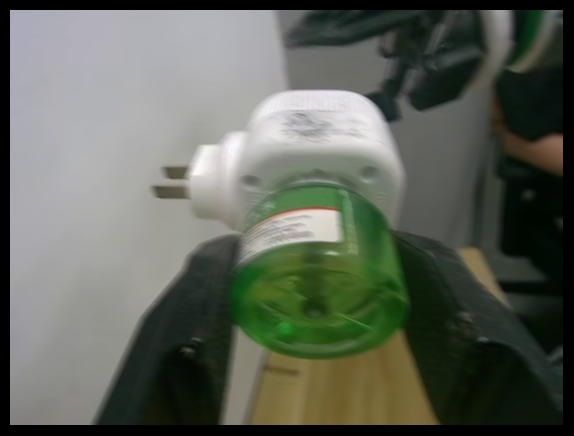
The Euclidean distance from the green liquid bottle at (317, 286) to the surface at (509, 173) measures 35.4 inches.
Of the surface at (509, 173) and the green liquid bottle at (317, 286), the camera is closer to the green liquid bottle at (317, 286).
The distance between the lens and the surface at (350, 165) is 3.6 inches.
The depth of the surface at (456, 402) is 2.5 inches.
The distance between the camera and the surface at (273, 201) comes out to 3.4 inches.
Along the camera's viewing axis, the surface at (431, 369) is 2.8 inches out.
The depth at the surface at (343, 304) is 3.0 inches.
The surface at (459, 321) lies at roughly 2.4 inches from the camera.
